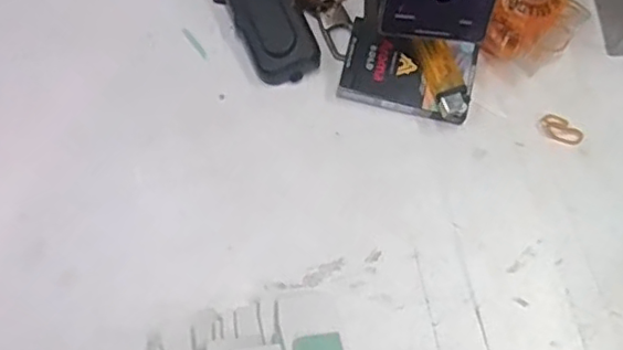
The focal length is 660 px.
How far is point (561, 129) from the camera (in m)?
0.492
